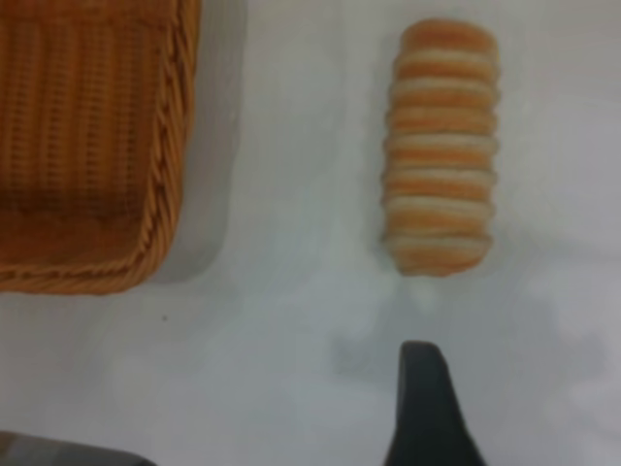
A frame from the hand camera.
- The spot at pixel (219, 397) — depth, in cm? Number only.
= 35.8
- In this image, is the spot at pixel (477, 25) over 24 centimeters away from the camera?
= yes
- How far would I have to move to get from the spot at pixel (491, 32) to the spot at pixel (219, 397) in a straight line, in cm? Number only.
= 27.5
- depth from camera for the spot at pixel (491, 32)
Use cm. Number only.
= 36.0
